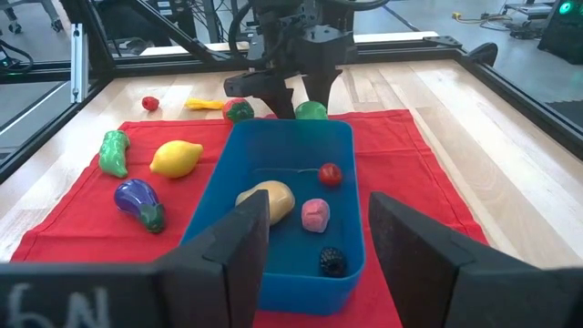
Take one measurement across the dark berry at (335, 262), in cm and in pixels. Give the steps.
Physical span ≈ 2.1 cm
Endpoints: (320, 262), (345, 262)
Span in the image = 345 - 320 = 25 px
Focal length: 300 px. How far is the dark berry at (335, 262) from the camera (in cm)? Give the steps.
Distance = focal length · physical span / span in the image = 300 · 2.1 / 25 = 25.2 cm
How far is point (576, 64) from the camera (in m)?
2.520
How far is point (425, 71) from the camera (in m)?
0.561
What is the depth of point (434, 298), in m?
0.065
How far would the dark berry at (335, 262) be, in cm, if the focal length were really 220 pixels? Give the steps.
Distance = focal length · physical span / span in the image = 220 · 2.1 / 25 = 18.5 cm
